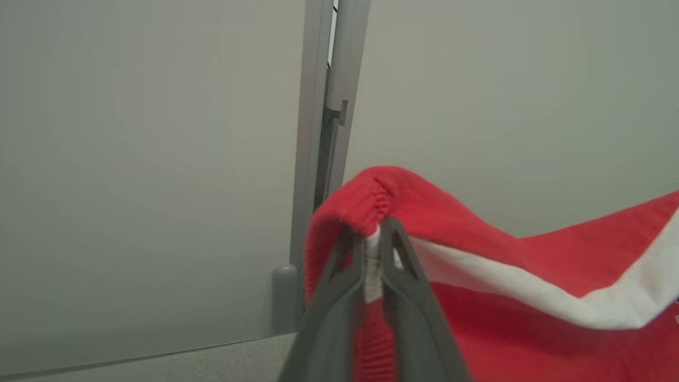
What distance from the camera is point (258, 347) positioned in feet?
0.911

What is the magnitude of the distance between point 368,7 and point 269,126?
18.6 cm

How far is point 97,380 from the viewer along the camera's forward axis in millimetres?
238

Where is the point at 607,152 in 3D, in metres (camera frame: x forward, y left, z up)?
(0.624, -0.528, 0.079)

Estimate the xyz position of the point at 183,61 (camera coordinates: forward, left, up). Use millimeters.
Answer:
(389, 165, 138)

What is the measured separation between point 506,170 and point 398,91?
0.262 meters

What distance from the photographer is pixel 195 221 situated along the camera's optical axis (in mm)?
480

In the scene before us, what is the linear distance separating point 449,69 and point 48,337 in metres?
0.677

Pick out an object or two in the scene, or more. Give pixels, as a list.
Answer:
- garment (561, 299)

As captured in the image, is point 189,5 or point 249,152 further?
point 249,152

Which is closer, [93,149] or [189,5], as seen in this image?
[189,5]

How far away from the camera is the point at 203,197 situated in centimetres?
46.8

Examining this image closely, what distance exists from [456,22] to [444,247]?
1.367ft

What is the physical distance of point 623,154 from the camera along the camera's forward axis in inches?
25.20

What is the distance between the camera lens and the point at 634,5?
485 mm

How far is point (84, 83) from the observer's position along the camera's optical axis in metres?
0.375

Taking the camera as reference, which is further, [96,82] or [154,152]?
[154,152]

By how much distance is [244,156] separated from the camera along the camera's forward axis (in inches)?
17.98
